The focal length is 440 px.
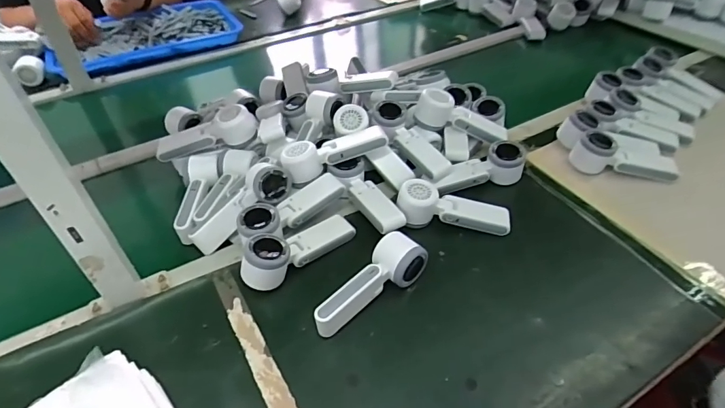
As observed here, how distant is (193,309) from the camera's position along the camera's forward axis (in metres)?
0.558

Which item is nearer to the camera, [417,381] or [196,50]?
[417,381]

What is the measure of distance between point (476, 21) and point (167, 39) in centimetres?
84.8

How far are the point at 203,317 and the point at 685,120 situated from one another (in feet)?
2.876

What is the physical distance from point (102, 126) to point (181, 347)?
0.724m

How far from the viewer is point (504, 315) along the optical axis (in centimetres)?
53.1

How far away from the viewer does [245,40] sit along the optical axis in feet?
3.872

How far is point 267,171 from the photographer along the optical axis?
65.0 centimetres

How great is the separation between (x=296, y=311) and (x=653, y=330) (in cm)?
43.0

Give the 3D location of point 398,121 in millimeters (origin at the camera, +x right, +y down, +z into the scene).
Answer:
(59, -137, 732)

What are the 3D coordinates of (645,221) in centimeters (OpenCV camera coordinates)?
(65.2, 4.0, 101.4)

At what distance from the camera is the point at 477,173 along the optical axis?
0.702m

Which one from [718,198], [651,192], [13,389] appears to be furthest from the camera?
[651,192]

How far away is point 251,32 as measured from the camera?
1.226 m

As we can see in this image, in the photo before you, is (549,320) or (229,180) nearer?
(549,320)

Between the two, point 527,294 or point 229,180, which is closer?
point 527,294

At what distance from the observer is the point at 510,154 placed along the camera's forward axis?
0.698 m

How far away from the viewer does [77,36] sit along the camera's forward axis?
1112 millimetres

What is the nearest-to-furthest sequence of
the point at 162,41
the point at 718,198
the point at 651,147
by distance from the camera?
the point at 651,147, the point at 718,198, the point at 162,41

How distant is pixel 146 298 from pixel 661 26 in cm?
126.3

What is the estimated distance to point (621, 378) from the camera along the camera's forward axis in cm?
49.0

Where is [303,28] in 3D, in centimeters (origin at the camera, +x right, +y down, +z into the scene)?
(-16.8, -50.2, 125.8)

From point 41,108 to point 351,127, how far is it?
0.830m
